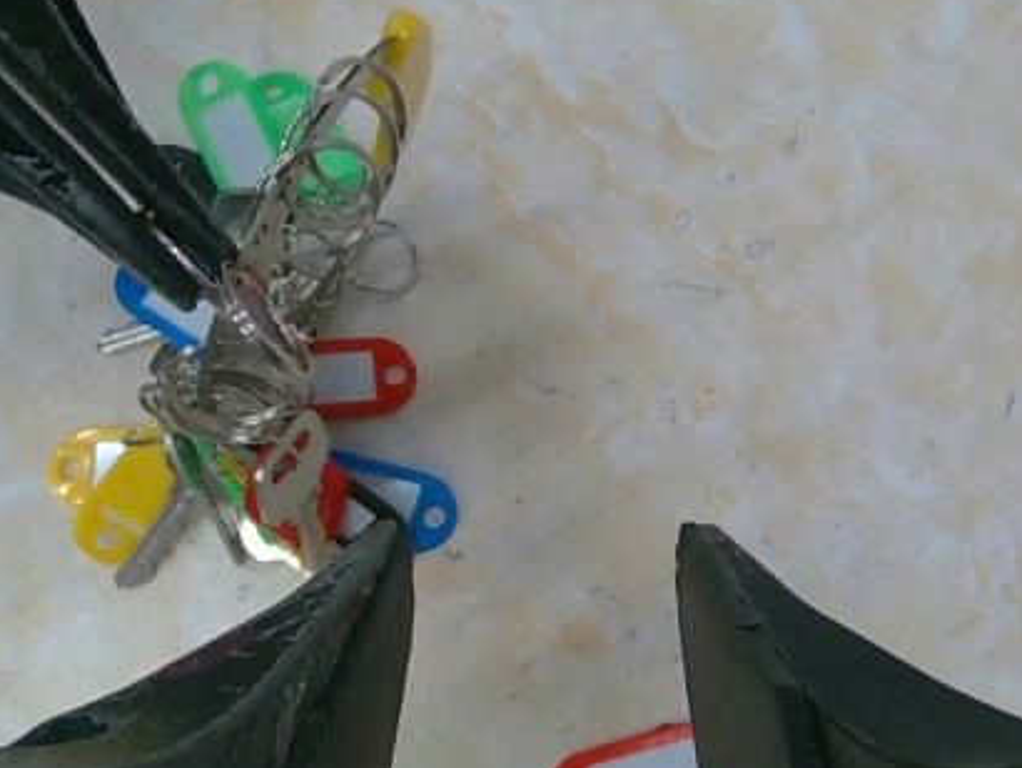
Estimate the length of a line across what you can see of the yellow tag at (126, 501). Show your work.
True span ≈ 1.6 cm
Edge pixels: (100, 484), (152, 518)
Apparent span = sqrt((152 - 100)^2 + (518 - 484)^2) = 62 px
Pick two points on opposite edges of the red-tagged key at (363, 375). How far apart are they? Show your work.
True span ≈ 2.3 cm
Edge pixels: (361, 337), (366, 417)
Apparent span = sqrt((366 - 361)^2 + (417 - 337)^2) = 80 px
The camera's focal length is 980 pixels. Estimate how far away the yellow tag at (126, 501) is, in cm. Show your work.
Depth = focal length * true span / apparent span = 980 * 1.6 / 62 = 25.3 cm
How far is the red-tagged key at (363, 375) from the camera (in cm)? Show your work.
Depth = focal length * true span / apparent span = 980 * 2.3 / 80 = 28.2 cm
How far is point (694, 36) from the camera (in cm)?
31.8
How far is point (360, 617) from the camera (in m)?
0.106
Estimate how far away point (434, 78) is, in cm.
30.2
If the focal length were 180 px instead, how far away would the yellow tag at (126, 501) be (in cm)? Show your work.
Depth = focal length * true span / apparent span = 180 * 1.6 / 62 = 4.6 cm
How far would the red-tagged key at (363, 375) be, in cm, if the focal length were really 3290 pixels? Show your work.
Depth = focal length * true span / apparent span = 3290 * 2.3 / 80 = 94.6 cm
